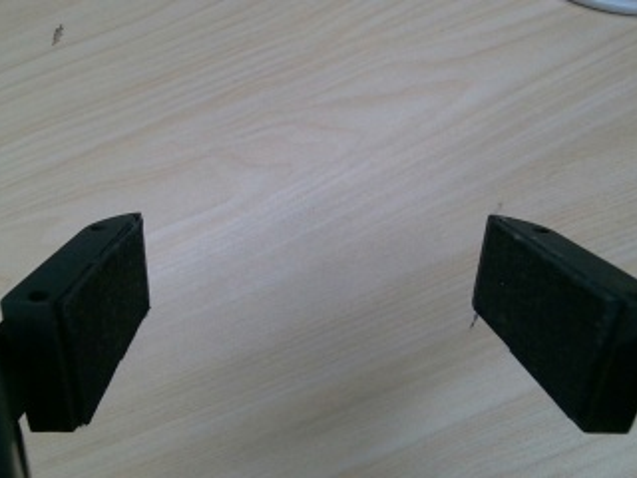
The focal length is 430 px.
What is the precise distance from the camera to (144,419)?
0.174 metres

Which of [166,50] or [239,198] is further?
[166,50]

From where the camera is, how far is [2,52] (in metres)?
0.249

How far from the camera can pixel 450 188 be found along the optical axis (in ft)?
0.657

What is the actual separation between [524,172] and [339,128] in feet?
0.284

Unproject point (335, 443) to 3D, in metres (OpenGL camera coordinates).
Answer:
(0.006, -0.079, -0.168)

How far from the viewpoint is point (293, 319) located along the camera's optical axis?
0.607 feet

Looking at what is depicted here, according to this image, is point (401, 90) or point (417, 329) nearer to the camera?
point (417, 329)

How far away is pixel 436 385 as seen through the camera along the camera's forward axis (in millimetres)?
173

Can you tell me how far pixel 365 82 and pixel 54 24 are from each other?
7.74 inches

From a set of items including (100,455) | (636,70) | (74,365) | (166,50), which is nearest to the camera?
(74,365)

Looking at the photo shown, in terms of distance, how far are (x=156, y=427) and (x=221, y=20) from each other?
0.706 feet

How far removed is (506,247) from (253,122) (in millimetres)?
154

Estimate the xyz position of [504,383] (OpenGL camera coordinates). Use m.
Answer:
(0.071, -0.056, -0.172)

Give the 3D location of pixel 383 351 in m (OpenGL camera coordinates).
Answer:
(0.026, -0.046, -0.179)

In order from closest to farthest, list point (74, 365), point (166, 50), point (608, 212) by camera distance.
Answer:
point (74, 365) < point (608, 212) < point (166, 50)

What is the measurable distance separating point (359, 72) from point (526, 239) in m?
0.158

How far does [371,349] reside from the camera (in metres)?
0.179

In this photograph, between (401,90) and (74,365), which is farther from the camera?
(401,90)

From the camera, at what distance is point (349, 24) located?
23.6 cm

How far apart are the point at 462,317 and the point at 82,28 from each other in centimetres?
26.7

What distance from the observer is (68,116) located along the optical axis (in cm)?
22.9

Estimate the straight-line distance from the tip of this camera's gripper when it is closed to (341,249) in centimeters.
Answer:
8.2

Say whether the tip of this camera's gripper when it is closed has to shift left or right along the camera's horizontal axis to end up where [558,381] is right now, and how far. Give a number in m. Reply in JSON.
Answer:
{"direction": "right", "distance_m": 0.045}

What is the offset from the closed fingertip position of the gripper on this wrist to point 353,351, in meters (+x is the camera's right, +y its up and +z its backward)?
(0.013, -0.044, -0.067)

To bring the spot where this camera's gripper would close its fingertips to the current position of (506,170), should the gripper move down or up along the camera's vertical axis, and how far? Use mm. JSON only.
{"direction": "up", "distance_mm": 33}

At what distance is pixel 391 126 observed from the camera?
213 millimetres
